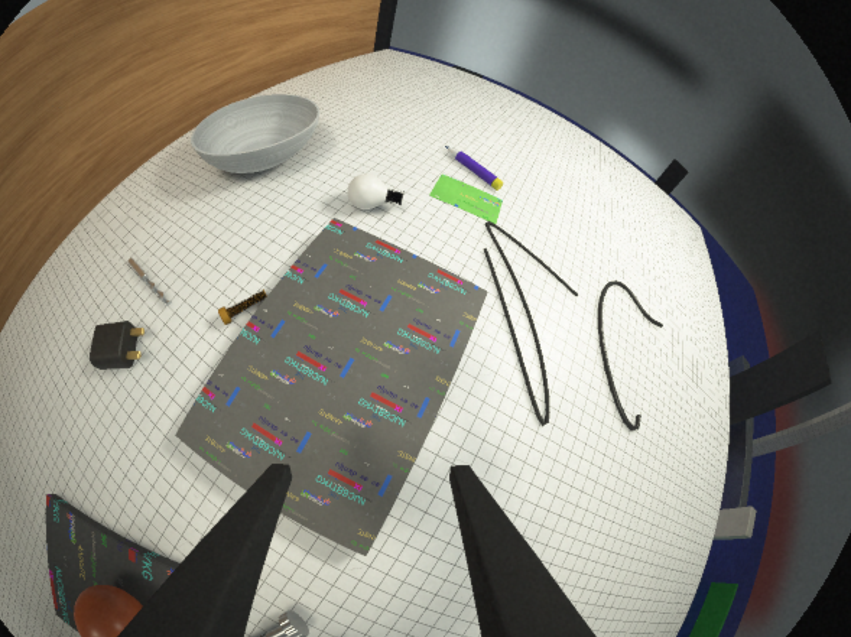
Operator: How much up or down, in end-effector terms, separates the jaws' aim from the bolt near [288, 627]? Use inches. Reply in plain English.
Robot: The bolt near [288, 627] is 6 inches down.
Operator: Along the approach vector, what's the offset from the TCP to the book near [338, 380]? Use inches. Reply in plain English.
Robot: Approximately 4 inches.
Operator: distance gripper fingertips→the bulb? Use inches. Reply in plain English.
Robot: About 10 inches.
Operator: Shift the hand to face the charger near [114, 345]: how much over and up or down? Use inches. Reply in plain English.
Robot: Approximately 9 inches to the left and 1 inch up.
Operator: How far do the fingertips need to slide left or right to match up with the book near [338, 380]? Use inches. Reply in plain English.
Robot: I'd say 1 inch to the left.
Operator: Straight-line distance, gripper fingertips to the drill bit? Use inches. Reply in plain English.
Robot: Estimated at 11 inches.
